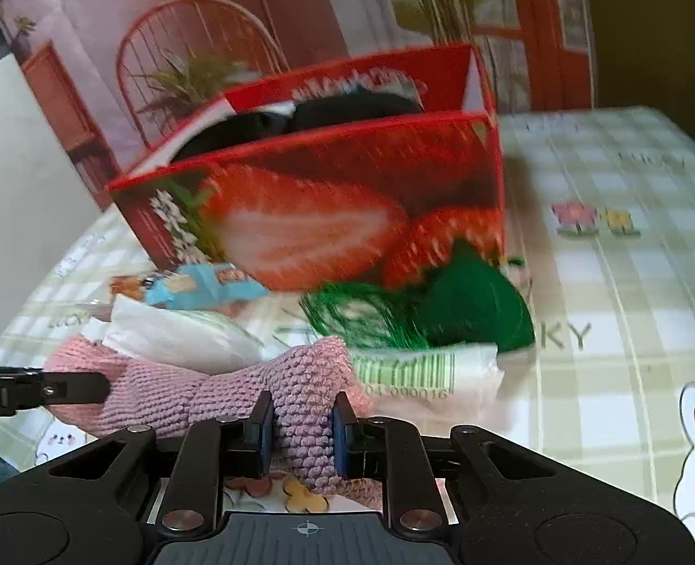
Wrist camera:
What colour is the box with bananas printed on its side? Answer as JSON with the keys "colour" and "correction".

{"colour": "red", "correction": "The box has strawberries printed on its side, not bananas."}

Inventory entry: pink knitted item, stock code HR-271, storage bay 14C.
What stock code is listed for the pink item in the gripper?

Stock code HR-271

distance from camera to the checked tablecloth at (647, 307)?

228 mm

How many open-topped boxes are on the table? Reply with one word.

One

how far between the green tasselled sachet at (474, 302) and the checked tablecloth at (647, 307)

145 mm

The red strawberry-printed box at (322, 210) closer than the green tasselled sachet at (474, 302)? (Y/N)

N

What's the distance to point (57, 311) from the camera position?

439 mm

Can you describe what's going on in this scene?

A black gripper is holding a pink knitted item over a table with a checked cloth. Behind it are a white packet with a barcode, a small light blue wrapper, something green with shiny strands, and an open red box with strawberries printed on it and dark items inside. The backdrop shows a chair and some plants.

